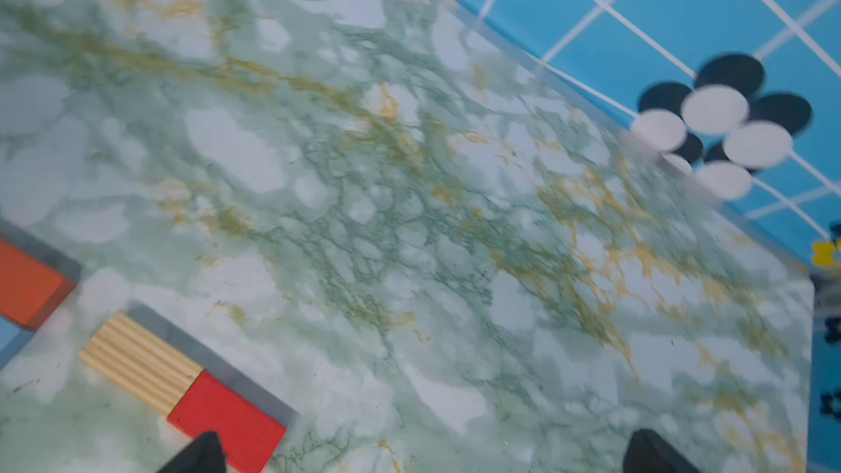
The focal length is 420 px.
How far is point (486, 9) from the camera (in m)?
0.452
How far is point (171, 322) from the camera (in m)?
0.262
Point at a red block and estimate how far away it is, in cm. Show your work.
Pixel: (209, 409)
Opposite edges: (184, 395), (271, 456)
Size in pixels = √((271 - 184)² + (456 - 395)²) = 106 px
Physical size ≈ 6.0 cm
Depth = focal length · physical size / size in pixels = 420 · 6.0 / 106 = 23.8 cm
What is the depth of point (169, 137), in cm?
29.9
